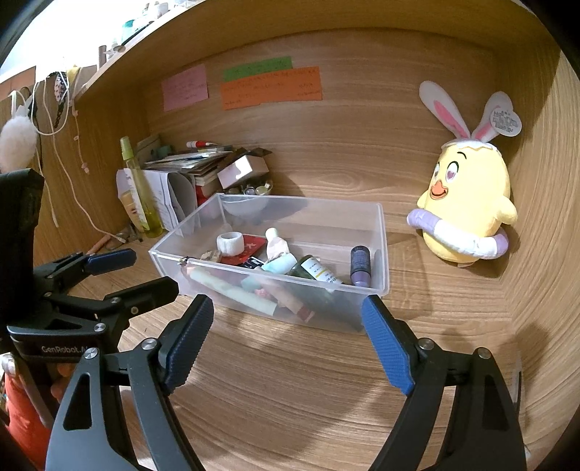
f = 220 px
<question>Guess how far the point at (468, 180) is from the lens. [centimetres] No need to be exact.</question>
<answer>approx. 20cm</answer>
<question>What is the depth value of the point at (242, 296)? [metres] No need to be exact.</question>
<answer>approx. 0.23m</answer>
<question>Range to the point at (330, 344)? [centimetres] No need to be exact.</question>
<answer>approx. 21cm</answer>
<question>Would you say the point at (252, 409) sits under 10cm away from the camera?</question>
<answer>no</answer>
